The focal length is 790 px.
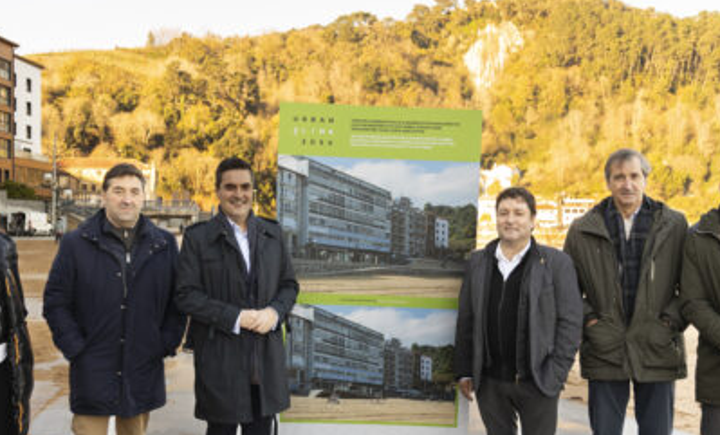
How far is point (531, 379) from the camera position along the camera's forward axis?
3.63 m

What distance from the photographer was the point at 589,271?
3.79 metres

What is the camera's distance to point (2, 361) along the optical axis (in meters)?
3.31

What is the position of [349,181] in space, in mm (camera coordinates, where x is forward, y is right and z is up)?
(4088, -58, 184)

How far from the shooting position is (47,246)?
47167 mm

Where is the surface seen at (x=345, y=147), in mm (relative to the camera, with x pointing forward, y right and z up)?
(4117, -77, 363)

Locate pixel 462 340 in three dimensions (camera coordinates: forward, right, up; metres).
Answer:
(3.91, 0.51, -0.61)

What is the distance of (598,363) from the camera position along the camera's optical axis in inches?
146

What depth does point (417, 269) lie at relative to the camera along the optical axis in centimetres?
413

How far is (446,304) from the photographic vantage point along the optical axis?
4144 mm

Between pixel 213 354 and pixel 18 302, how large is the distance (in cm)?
89

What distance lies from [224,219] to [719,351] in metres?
2.34

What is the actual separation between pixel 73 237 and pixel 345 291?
4.54 ft

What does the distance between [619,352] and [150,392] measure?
7.21 ft

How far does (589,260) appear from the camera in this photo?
3799mm

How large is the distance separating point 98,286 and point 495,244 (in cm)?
189

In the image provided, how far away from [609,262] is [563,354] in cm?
50

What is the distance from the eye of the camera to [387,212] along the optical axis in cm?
411
